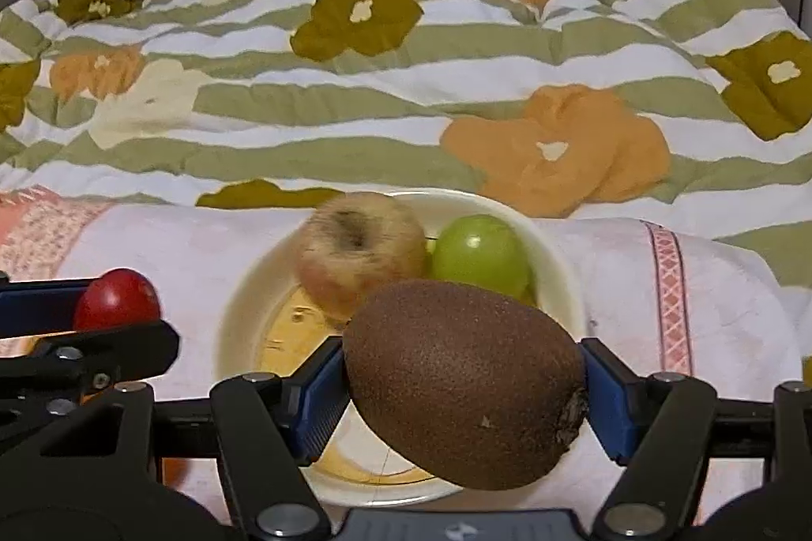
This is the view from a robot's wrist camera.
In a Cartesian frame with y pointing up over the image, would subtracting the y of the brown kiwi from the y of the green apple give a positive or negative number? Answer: Positive
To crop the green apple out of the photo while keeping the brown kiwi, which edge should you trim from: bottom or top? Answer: Top
